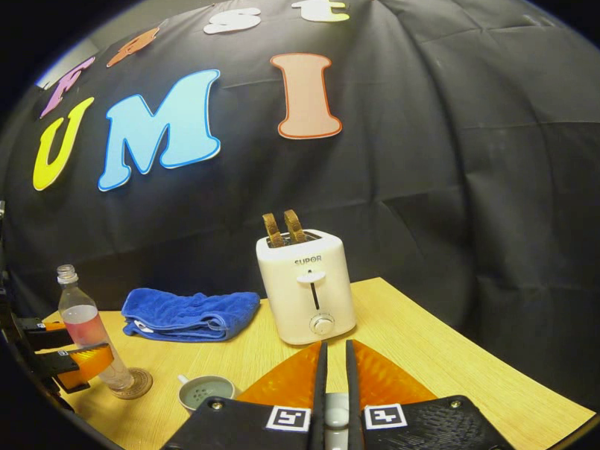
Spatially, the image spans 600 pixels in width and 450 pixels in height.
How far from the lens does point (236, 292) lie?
544 millimetres

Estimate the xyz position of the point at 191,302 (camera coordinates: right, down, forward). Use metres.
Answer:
(-0.259, 0.195, 0.490)

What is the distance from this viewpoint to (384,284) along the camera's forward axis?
51.9 centimetres

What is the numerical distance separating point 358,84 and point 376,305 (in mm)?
649

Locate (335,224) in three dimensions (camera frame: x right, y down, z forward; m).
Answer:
(0.087, -0.001, 0.578)

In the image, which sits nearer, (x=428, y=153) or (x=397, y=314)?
(x=397, y=314)

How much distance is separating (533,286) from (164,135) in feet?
2.88

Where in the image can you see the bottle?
(88, 333)

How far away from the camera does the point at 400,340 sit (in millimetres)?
280

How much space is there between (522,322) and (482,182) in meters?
0.35

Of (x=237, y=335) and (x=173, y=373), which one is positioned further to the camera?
(x=237, y=335)

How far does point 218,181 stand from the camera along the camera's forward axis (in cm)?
50.9

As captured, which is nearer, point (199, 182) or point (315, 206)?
point (199, 182)

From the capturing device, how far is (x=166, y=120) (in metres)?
0.47

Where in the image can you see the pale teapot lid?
(337, 422)

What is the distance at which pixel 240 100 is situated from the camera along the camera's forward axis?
0.51 m

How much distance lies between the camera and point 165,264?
504 mm

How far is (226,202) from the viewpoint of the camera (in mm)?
519

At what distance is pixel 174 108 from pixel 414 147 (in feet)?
2.00
